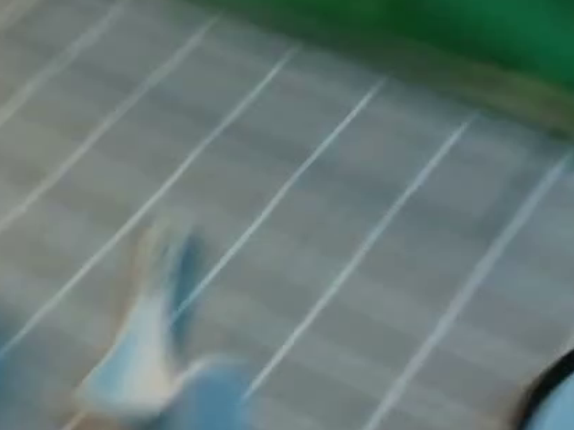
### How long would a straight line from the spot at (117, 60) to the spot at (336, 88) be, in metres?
Approximately 0.107 metres.

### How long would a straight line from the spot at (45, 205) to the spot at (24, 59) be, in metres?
Approximately 0.102 metres.

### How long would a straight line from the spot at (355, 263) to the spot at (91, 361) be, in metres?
Approximately 0.121 metres.

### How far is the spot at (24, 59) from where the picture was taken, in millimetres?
619 millimetres or so.

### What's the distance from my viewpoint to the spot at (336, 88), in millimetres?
Maybe 612 millimetres.

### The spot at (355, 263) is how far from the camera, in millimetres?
Estimated at 536 millimetres.

